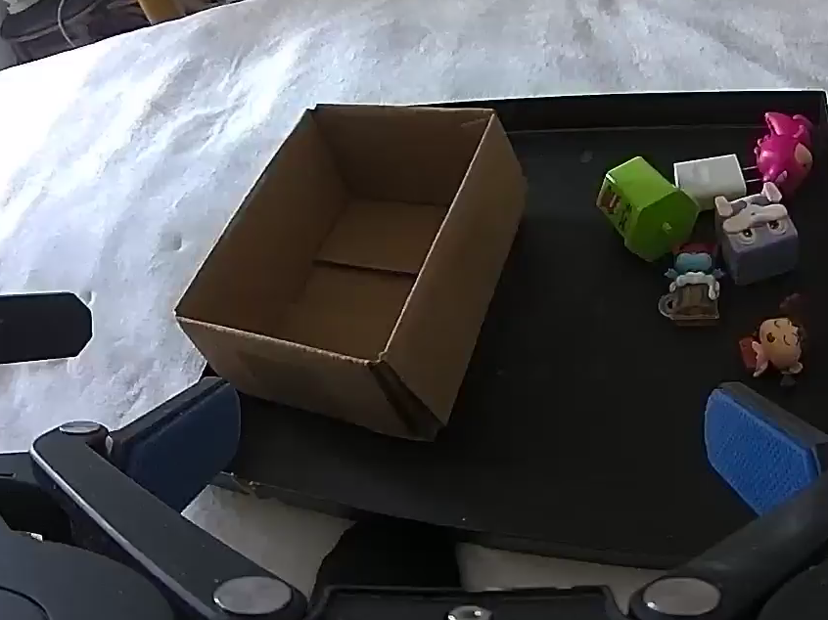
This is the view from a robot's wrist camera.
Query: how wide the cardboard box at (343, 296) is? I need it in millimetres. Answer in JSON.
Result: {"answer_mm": 166}
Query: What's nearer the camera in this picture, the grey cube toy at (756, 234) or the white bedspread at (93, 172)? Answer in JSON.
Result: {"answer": "grey cube toy"}
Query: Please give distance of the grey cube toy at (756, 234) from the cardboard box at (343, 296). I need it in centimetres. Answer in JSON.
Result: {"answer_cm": 26.6}
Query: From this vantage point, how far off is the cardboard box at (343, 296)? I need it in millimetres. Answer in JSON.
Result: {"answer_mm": 479}
